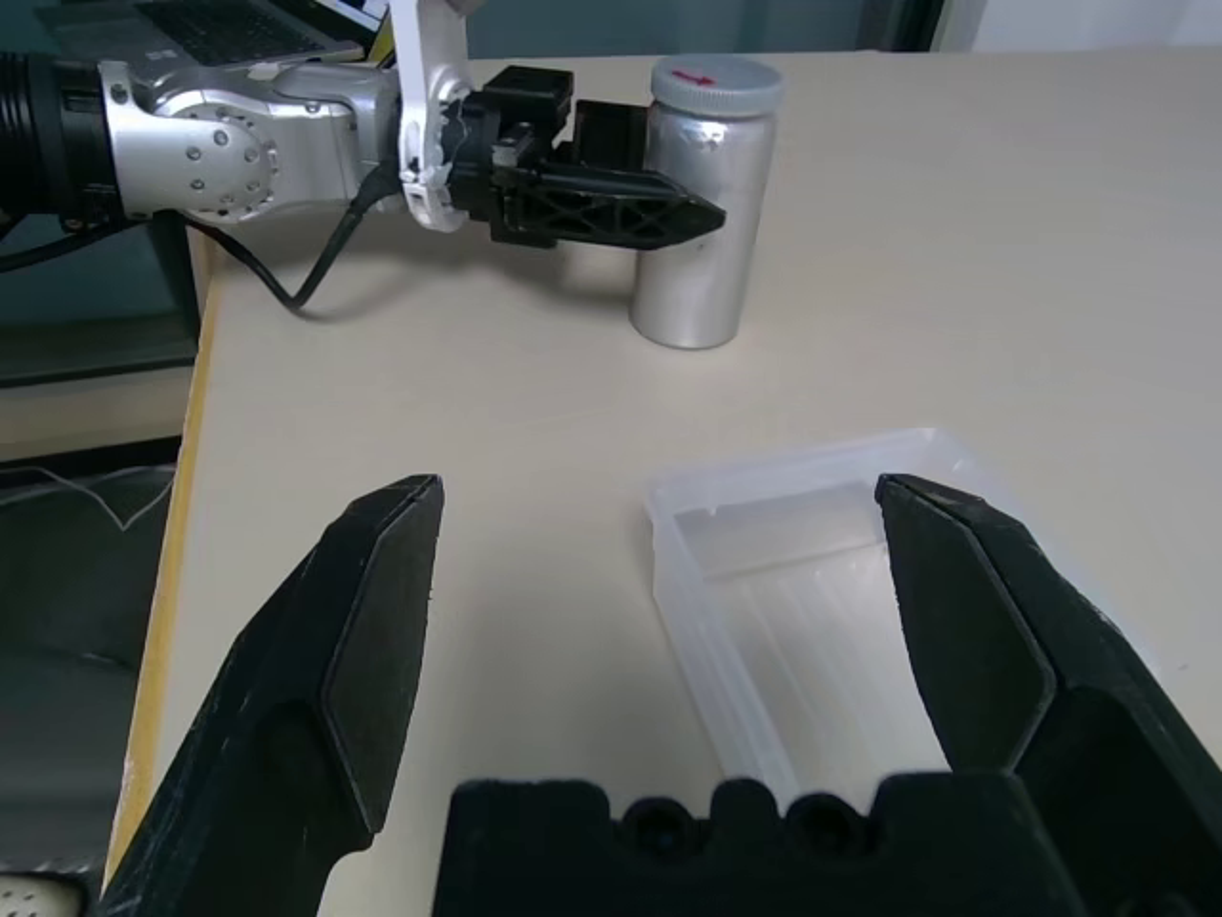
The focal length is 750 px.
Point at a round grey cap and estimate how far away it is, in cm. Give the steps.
Location: (701, 85)
Edges: (652, 85), (781, 85)
Span in the image = 781 - 652 = 129 px
Physical span ≈ 4.8 cm
Distance = focal length * physical span / span in the image = 750 * 4.8 / 129 = 27.9 cm
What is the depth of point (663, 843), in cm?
6.2
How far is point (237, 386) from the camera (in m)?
0.285
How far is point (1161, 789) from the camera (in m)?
0.068
